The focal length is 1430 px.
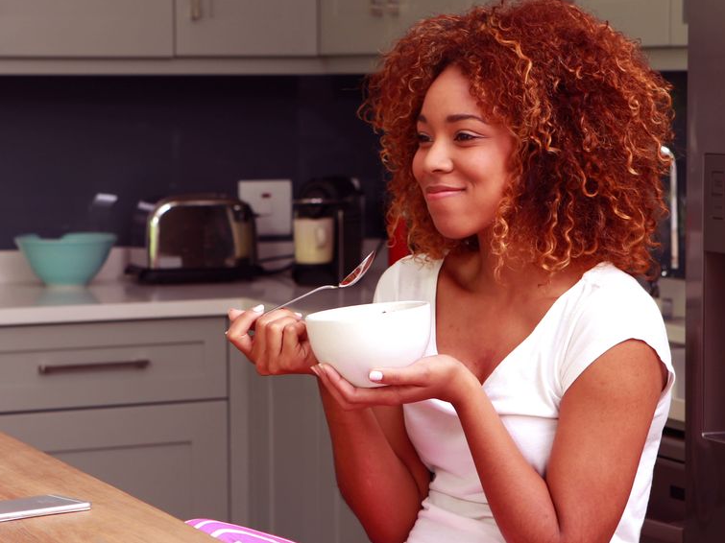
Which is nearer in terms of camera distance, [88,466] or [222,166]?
[88,466]

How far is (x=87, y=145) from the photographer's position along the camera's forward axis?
3.69 m

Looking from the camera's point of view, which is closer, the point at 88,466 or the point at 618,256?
the point at 618,256

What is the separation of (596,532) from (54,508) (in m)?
0.54

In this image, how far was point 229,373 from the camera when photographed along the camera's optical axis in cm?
324

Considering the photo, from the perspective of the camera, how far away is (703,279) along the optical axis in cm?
198

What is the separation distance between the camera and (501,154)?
61.7 inches

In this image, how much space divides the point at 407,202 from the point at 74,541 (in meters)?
0.72

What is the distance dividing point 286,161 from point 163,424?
38.3 inches

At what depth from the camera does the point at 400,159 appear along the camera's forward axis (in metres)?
1.78

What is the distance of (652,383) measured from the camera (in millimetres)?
1493

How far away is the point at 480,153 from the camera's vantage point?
61.4 inches

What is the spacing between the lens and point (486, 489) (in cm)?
146

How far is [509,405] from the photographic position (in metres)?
1.55

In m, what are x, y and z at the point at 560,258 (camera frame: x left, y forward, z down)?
(-0.22, 1.59, -0.01)

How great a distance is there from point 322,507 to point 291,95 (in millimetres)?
1313

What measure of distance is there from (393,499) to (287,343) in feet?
1.01

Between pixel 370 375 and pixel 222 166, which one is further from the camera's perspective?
pixel 222 166

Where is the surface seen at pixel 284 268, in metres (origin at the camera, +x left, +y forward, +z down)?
(0.20, 3.73, -0.01)

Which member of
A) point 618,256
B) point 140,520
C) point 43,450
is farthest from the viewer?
point 43,450

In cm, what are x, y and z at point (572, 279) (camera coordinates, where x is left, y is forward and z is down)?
(-24, 162, 1)

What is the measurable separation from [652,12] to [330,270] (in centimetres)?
122

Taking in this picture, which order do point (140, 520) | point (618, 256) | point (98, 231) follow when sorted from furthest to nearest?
1. point (98, 231)
2. point (618, 256)
3. point (140, 520)
